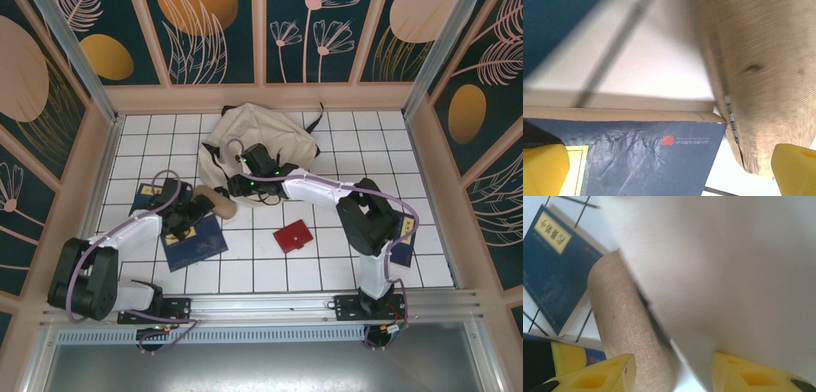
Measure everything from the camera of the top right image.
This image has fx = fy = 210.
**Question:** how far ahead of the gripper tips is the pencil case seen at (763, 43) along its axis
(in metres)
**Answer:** 0.022

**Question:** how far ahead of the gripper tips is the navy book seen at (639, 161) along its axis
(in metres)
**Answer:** 0.012

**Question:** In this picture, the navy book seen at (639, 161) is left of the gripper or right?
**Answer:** left

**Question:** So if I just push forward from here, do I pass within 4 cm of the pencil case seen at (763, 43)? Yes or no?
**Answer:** No.

